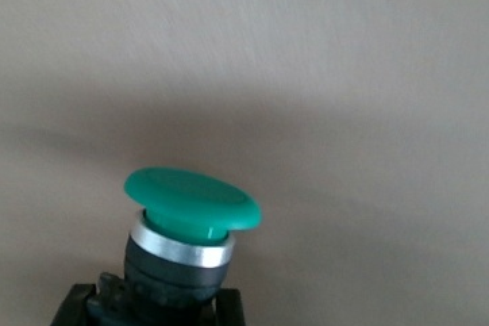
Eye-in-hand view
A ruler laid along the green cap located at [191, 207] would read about 3.8 cm.
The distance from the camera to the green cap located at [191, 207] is 14.0 cm.
